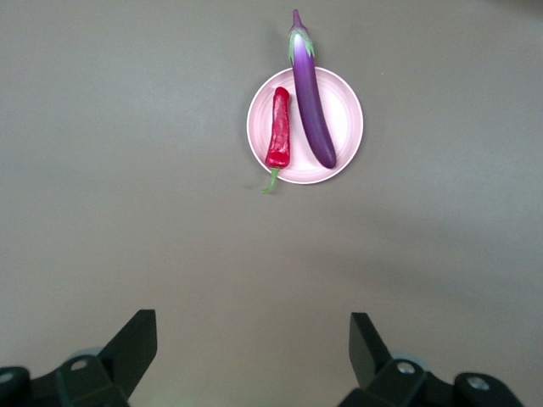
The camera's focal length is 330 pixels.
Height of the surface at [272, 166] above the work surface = 2.9 cm
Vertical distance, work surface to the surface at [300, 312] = 0.0 cm
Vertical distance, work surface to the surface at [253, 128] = 1.7 cm
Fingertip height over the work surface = 45.1 cm
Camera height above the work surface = 60.3 cm
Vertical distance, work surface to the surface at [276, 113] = 3.4 cm
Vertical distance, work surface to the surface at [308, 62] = 6.6 cm
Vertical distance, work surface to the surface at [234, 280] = 0.0 cm
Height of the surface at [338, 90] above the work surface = 1.9 cm
